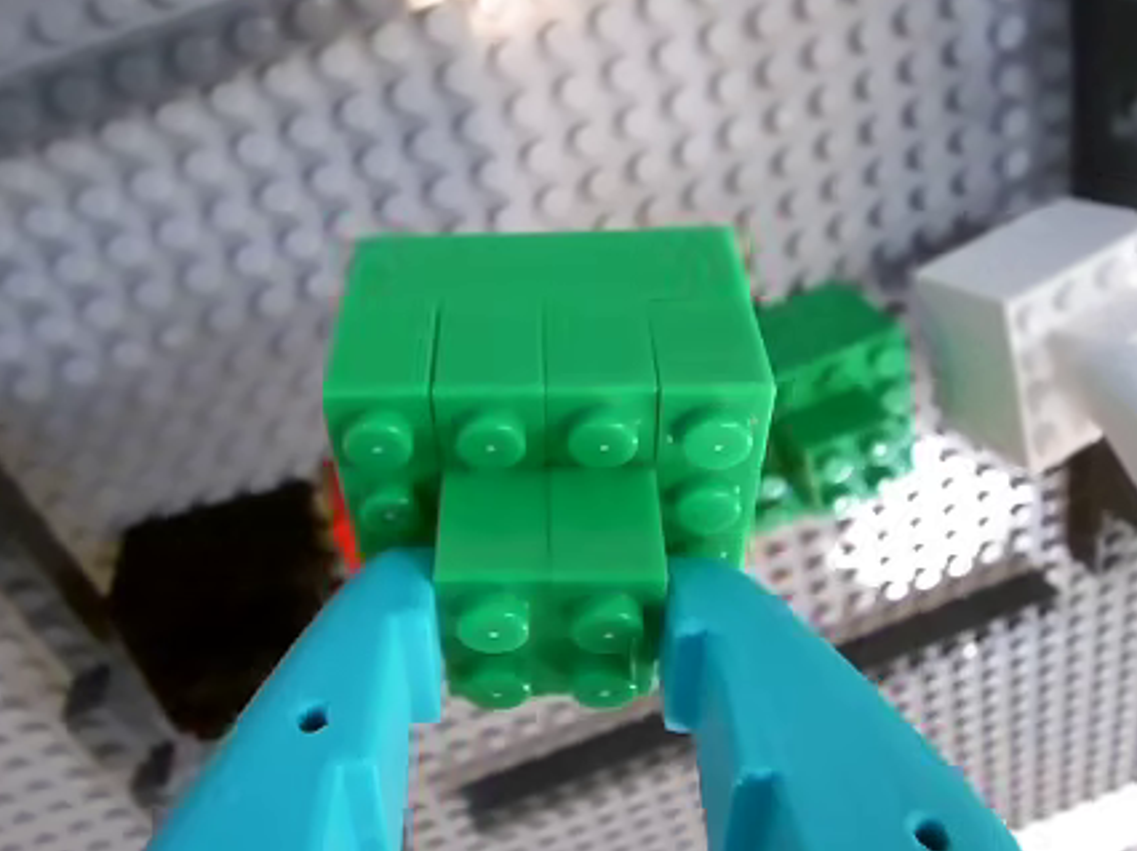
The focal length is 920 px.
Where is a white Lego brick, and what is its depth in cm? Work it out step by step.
Position in the image: (994, 300)
Endpoints: (968, 433), (1085, 205)
Size in pixels = √((1085 - 968)² + (433 - 205)²) = 256 px
Physical size ≈ 4.2 cm
Depth = focal length · physical size / size in pixels = 920 · 4.2 / 256 = 15.1 cm
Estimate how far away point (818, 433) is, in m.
0.14
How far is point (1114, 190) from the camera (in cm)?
14.8
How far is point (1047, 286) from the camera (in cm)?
13.9
